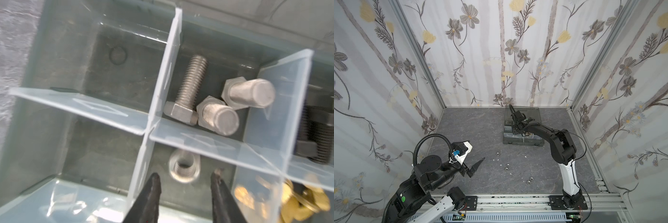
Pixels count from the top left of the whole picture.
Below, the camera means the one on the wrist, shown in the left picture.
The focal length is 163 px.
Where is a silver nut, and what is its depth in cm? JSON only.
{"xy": [183, 167], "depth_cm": 13.4}
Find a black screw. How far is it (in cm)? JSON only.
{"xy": [316, 131], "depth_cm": 12.5}
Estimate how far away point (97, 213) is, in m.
0.106
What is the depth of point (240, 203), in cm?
11.5
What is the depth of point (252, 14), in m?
0.144
